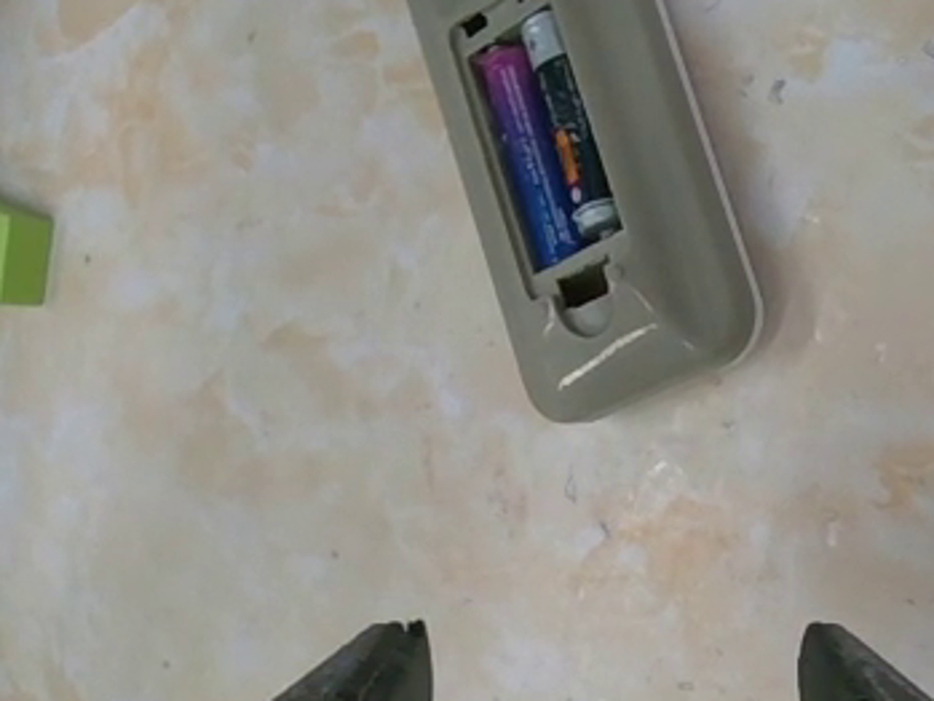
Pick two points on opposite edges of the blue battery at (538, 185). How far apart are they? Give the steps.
Real size: about 4.3 cm
Edges: (499, 47), (560, 261)
Size in the image = sqrt((560 - 499)^2 + (261 - 47)^2) = 223 px
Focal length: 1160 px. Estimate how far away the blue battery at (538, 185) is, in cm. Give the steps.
Depth = focal length * real size / size in the image = 1160 * 4.3 / 223 = 22.4 cm
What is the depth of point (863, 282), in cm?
20.6
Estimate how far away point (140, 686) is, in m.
0.324
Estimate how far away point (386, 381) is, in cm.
26.7
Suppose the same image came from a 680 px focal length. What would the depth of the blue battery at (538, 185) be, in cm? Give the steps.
Depth = focal length * real size / size in the image = 680 * 4.3 / 223 = 13.1 cm
